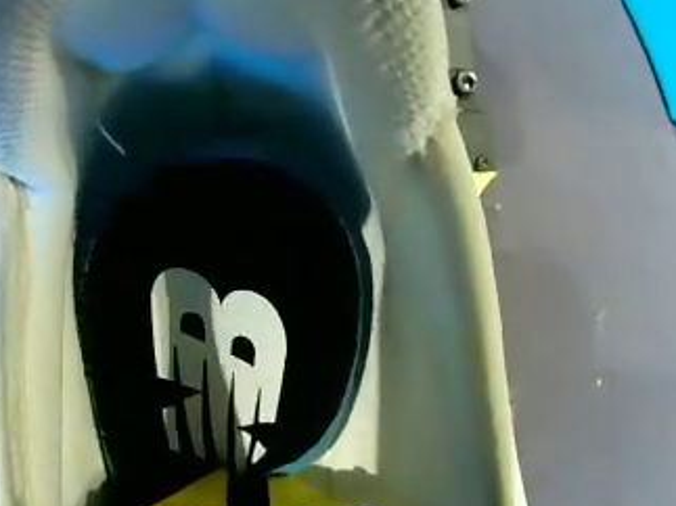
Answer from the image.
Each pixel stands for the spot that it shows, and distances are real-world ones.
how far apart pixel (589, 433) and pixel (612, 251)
about 0.075 m
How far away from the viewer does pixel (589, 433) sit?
about 0.154 m
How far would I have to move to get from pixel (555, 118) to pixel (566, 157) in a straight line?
about 0.017 m
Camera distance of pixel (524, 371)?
about 0.149 m
